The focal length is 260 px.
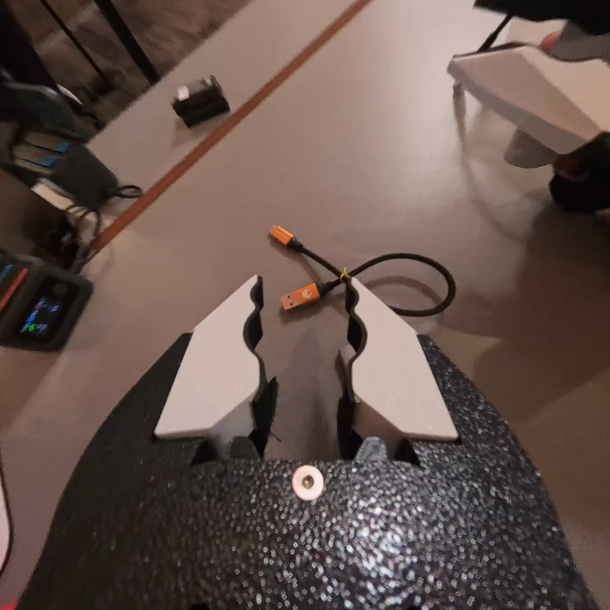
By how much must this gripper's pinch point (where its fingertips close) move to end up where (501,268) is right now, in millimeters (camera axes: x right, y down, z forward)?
(143, -11, 34)

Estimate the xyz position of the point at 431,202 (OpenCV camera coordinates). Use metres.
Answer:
(0.106, -0.086, 0.215)

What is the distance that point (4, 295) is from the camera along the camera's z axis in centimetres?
20.3

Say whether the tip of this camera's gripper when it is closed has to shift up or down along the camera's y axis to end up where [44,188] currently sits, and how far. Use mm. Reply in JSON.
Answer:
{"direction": "up", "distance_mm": 135}

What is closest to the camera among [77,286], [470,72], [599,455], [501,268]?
[470,72]

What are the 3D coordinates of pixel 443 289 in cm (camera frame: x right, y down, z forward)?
(10.2, -1.1, 18.9)

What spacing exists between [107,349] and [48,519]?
0.127 meters

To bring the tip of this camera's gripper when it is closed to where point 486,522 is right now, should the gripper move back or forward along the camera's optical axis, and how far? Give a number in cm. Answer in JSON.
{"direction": "back", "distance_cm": 10.7}

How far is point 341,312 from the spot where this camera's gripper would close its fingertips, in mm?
59

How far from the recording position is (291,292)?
20.8 cm

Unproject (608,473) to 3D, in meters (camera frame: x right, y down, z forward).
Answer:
(0.164, 0.091, 0.138)

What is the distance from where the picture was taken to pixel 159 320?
231 millimetres

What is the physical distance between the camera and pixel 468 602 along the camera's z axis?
0.037m

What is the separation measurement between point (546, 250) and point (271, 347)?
0.213 meters

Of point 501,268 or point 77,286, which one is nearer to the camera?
point 501,268

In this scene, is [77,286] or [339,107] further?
[339,107]

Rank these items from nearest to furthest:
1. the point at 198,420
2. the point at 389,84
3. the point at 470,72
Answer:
the point at 198,420 → the point at 470,72 → the point at 389,84

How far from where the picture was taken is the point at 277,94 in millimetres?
301

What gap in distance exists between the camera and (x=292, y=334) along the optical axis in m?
0.201

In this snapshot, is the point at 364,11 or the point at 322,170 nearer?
the point at 322,170

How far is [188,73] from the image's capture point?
352 mm

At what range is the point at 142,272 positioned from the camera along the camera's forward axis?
0.253 metres

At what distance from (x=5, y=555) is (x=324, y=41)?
22.68 inches

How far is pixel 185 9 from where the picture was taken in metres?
1.965

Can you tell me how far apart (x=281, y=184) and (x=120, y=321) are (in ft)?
0.661

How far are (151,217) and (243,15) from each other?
0.349m

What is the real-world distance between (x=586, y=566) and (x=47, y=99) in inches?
19.97
